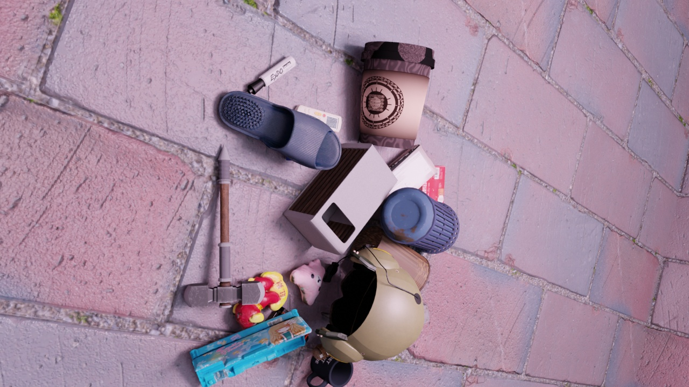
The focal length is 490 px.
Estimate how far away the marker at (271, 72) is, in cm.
103.0
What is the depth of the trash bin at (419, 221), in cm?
119.1
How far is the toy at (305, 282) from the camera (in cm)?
112.6
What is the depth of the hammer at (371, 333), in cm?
121.4
